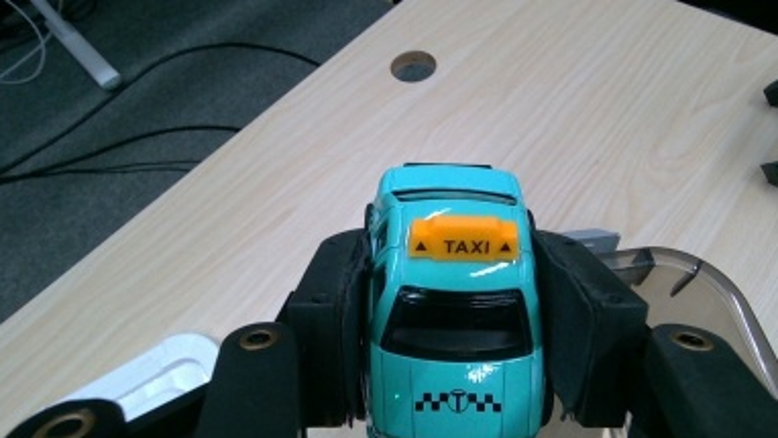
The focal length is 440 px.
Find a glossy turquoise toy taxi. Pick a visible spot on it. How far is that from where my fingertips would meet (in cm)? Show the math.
Where the fingertips would meet: at (451, 269), depth ≈ 11.2 cm
Glossy turquoise toy taxi: at (453, 326), depth ≈ 8.8 cm
Forward = object depth - fingertip depth = 8.8 - 11.2 = -2.4 cm
Right of the fingertips ≈ -0.2 cm
Down from the fingertips ≈ 1.0 cm
Total distance = √(forward² + right² + down²) = √((-2.4)² + (-0.2)² + 1.0²) = 2.6 cm
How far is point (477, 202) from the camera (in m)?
0.10
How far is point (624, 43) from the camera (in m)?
0.46
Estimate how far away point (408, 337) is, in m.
0.09
